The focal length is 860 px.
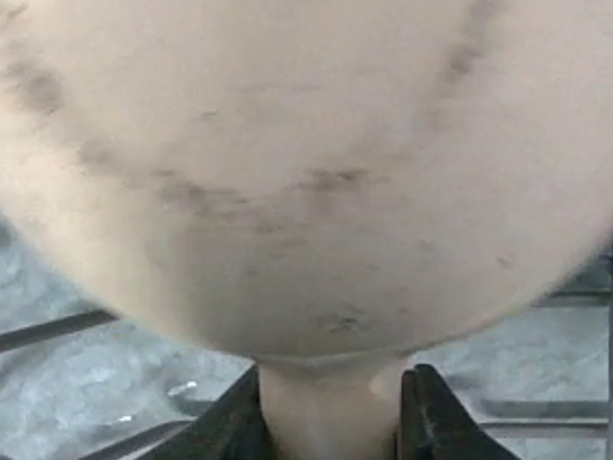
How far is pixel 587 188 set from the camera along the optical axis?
3.70 inches

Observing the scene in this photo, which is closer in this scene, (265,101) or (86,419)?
(265,101)

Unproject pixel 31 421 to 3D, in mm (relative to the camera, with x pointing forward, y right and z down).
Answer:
(201, -63, 44)

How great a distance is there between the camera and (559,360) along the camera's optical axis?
0.180 metres

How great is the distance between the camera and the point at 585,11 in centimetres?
8.8

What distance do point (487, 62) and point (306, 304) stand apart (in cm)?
3.4

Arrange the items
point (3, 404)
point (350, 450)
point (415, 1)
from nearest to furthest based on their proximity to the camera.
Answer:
point (415, 1)
point (350, 450)
point (3, 404)

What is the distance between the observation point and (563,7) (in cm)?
8.8

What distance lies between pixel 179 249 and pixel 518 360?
10.6 centimetres

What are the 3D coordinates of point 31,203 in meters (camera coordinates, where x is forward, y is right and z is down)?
(0.099, -0.031, -0.003)

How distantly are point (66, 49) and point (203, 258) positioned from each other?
0.086 ft

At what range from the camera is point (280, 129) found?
0.301ft

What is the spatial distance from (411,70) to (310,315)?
0.030 m

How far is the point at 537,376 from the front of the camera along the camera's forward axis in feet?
0.594

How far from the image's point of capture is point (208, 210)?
0.095 meters

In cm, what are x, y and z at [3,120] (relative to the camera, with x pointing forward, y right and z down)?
(9.6, -3.3, -1.2)

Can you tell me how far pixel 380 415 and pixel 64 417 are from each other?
0.341 ft

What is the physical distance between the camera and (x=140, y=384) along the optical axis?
19.5 cm

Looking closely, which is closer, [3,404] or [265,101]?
[265,101]

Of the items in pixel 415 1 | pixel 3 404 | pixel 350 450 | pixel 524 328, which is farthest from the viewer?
pixel 3 404

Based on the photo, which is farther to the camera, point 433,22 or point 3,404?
point 3,404

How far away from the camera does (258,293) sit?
3.88 inches
